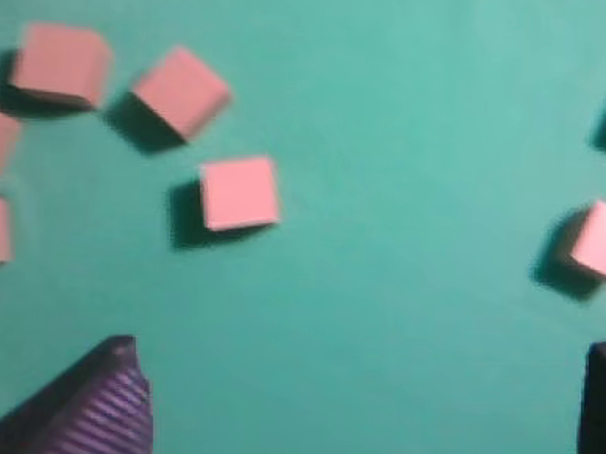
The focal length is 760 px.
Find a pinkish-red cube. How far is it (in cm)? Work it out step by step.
Location: (238, 187)
Opposite edges: (201, 198), (275, 189)
Size in the image = √((275 − 201)² + (198 − 189)²) = 75 px
Actual size ≈ 3.3 cm
Depth = focal length × actual size ÷ size in the image = 760 × 3.3 ÷ 75 = 33.4 cm
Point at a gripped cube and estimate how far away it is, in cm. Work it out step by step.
Location: (183, 91)
Opposite edges: (157, 66), (210, 119)
Size in the image = √((210 − 157)² + (119 − 66)²) = 75 px
Actual size ≈ 3.3 cm
Depth = focal length × actual size ÷ size in the image = 760 × 3.3 ÷ 75 = 33.4 cm
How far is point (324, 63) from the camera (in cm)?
38.2
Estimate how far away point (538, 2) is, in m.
0.397
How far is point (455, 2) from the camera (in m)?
0.393
